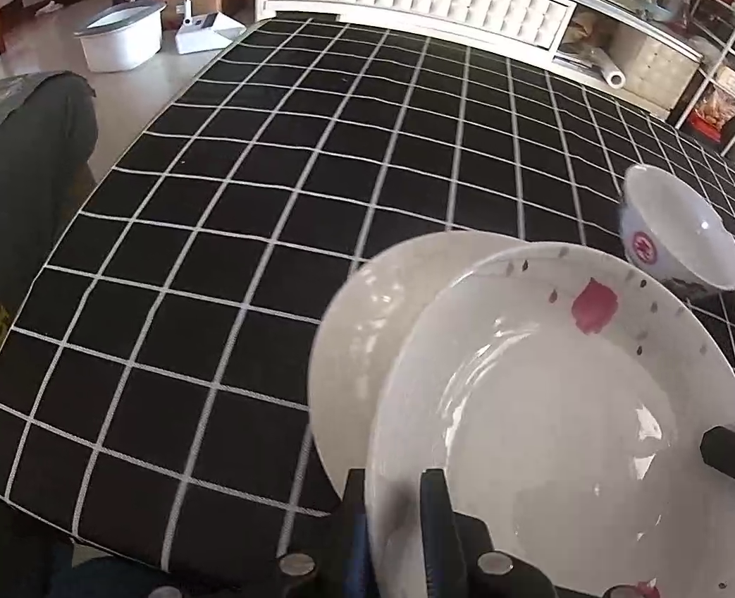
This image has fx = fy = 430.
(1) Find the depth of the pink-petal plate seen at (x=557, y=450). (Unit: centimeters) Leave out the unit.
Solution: 14.3
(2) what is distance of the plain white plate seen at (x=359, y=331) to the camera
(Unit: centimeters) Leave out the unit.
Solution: 18.7
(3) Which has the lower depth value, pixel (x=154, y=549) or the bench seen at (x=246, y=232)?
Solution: pixel (x=154, y=549)
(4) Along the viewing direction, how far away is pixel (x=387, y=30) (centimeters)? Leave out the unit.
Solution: 47.6
